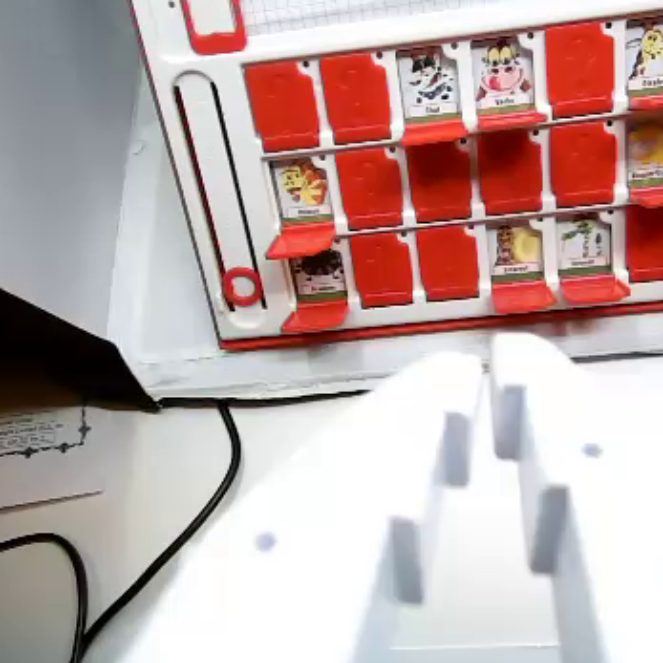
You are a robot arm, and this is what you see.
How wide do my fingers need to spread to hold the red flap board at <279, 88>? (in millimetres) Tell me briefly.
The real-world width of the red flap board at <279, 88> is close to 27 mm.
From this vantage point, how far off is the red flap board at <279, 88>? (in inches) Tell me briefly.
Measured from the camera, the red flap board at <279, 88> is 11.1 in away.
